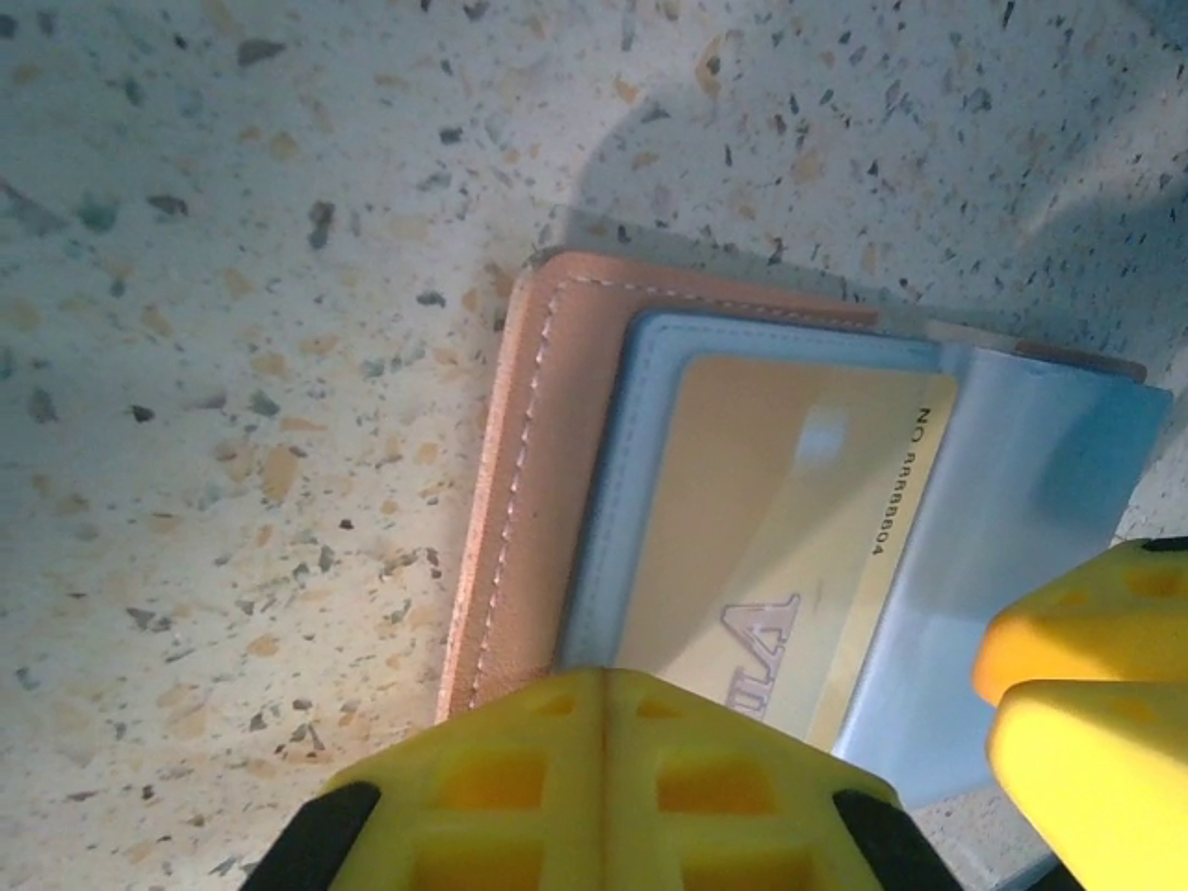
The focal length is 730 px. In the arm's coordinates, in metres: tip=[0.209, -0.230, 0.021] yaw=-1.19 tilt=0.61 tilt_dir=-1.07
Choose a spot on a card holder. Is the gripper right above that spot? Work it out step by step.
Card holder: at (511, 483)
Spot straight below the gripper: (558, 661)
Gap right in the picture ≈ -0.007 m
Gap up in the picture ≈ 0.032 m
Picture right, in the arm's axes = (cos(yaw), sin(yaw)) = (cos(-1.19), sin(-1.19)) = (0.372, -0.928)
Picture up, in the arm's axes = (-sin(yaw), cos(yaw)) = (0.928, 0.372)
Move = gap right × picture right + gap up × picture up = -0.007 × (0.372, -0.928) + 0.032 × (0.928, 0.372) = (0.027, 0.018) m
New position = tip + move = (0.209, -0.230) + (0.027, 0.018) = (0.236, -0.212) m
Length of the move = √(0.027² + 0.018²) = 0.032 m
Lined up (within 0.02 m)? 0.032 ≥ 0.02, so no
